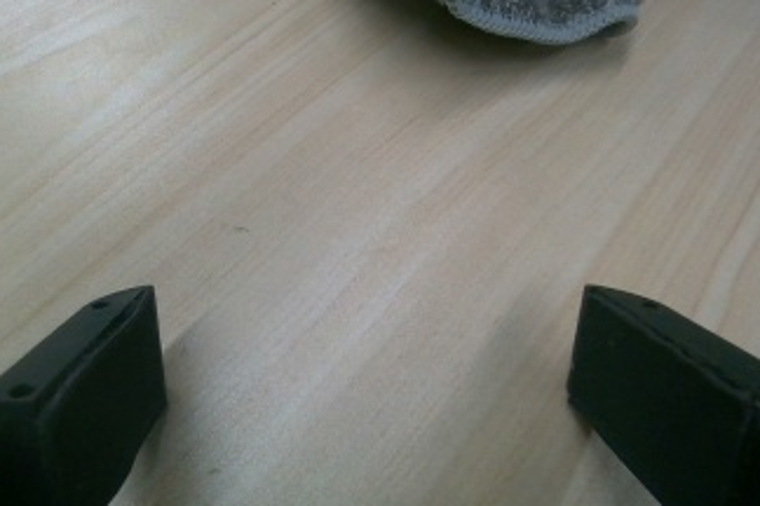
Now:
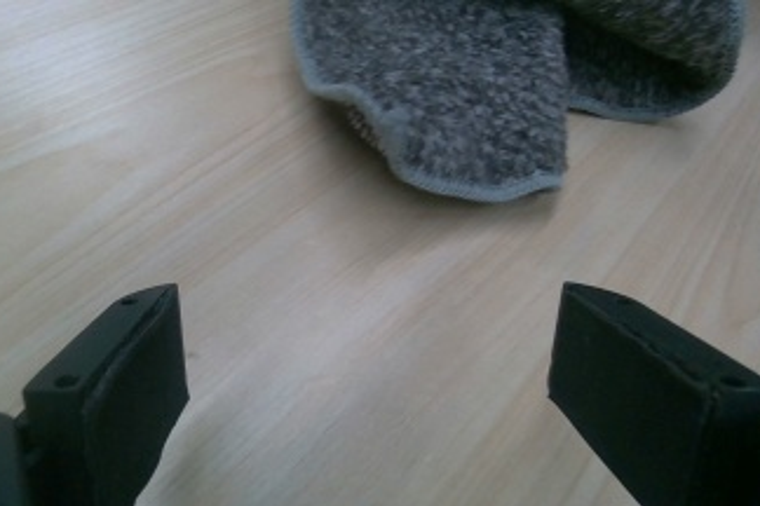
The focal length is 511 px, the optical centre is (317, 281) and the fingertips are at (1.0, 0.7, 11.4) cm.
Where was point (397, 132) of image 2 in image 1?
out of view
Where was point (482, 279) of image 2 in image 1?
[553, 131]
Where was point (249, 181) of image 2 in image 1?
[283, 53]
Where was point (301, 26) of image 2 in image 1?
out of view
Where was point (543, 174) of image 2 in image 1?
[617, 3]
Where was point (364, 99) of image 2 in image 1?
out of view
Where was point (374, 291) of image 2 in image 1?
[433, 151]
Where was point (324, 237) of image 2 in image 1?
[372, 102]
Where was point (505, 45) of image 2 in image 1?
out of view
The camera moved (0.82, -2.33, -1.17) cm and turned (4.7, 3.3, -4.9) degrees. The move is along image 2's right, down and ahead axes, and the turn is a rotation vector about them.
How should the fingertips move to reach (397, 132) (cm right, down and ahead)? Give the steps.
Match in image 1: out of view, so can't triangulate
Depth by eye ≈ 14.9 cm
Right of the camera = (x - centre x) × depth / focal length = (397 - 317) × 14.9 / 511 = 2.3 cm
Down from the camera = (y - centre y) × depth / focal length = (132 - 281) × 14.9 / 511 = -4.3 cm
Offset = (right, down, depth) - fingertips = (2.3, -4.3, 14.9) - (1.0, 0.7, 11.4) = (1.3, -5.0, 3.5) cm
Is that point where the fingertips would close? no
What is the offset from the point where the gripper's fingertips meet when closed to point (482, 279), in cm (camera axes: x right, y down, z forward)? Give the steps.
Match in image 1: (553, 131)
Lens distortion: small
Corrected for the turn = (553, 131) rotated by (-4.7, -3.3, 4.9) degrees = (524, 197)
Disparity in y = 197 - 279 = -82 px
Pixels from centre = 197 - 281 = -84 px
Depth = (focal length × move down - pixels from centre × move ahead) / disparity = (511 × (-2.33) - (-84) × (-1.17)) / (-82) = (-1190.63 - 98.28) / (-82) = -1288.91 / (-82) = 15.7 cm
Right of the camera = (x - centre x) × depth / focal length = (482 - 317) × 15.7 / 511 = 5.1 cm
Down from the camera = (y - centre y) × depth / focal length = (279 - 281) × 15.7 / 511 = -0.1 cm
Offset = (right, down, depth) - fingertips = (5.1, -0.1, 15.7) - (1.0, 0.7, 11.4) = (4.1, -0.8, 4.3) cm
Is that point where the fingertips would close? no
